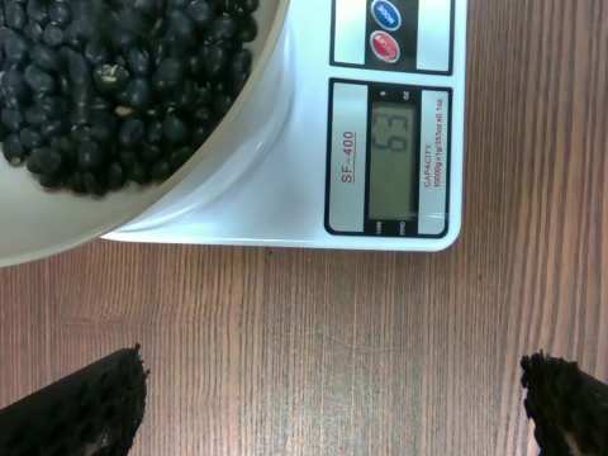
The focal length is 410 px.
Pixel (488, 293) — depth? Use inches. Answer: 7.5
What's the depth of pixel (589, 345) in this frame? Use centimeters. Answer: 18.6
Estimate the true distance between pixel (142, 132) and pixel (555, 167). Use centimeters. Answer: 18.3
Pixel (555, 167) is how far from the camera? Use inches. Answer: 7.4
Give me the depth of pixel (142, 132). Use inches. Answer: 6.0
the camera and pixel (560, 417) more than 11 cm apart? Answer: No.
